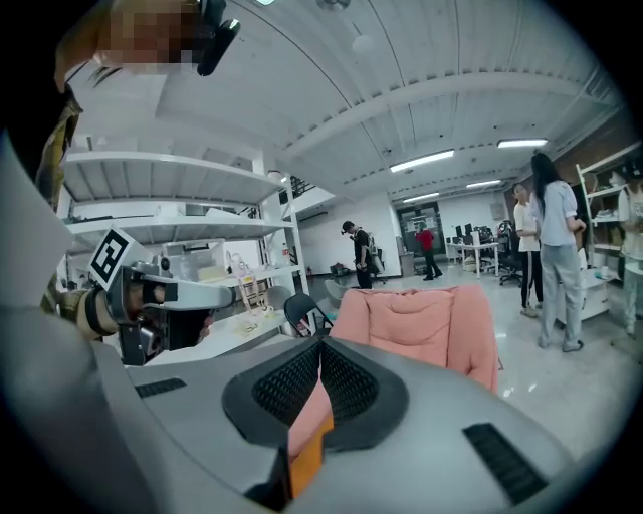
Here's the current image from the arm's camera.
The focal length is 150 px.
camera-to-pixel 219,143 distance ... 4.4 feet
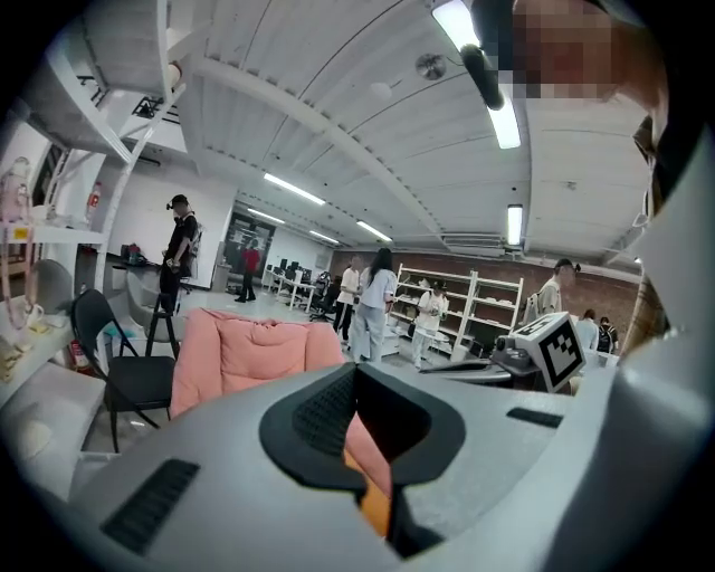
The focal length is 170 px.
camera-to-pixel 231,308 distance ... 9.7 feet
